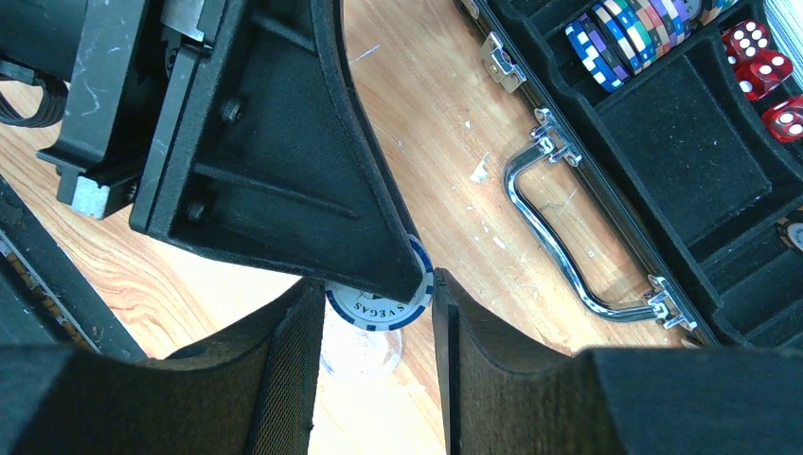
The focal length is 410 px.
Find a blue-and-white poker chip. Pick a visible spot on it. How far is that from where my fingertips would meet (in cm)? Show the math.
Where the fingertips would meet: at (381, 278), depth ≈ 14.9 cm
Blue-and-white poker chip: at (595, 63), depth ≈ 18.7 cm
Ahead = object depth - fingertip depth = 18.7 - 14.9 = 3.8 cm
Right of the fingertips ≈ 9.7 cm
Down from the fingertips ≈ -9.4 cm
Straight-line distance = √(ahead² + right² + down²) = √(3.8² + 9.7² + (-9.4)²) = 14.0 cm
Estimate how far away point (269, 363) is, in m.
0.074
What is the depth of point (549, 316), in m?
0.240
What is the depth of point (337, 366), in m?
0.243
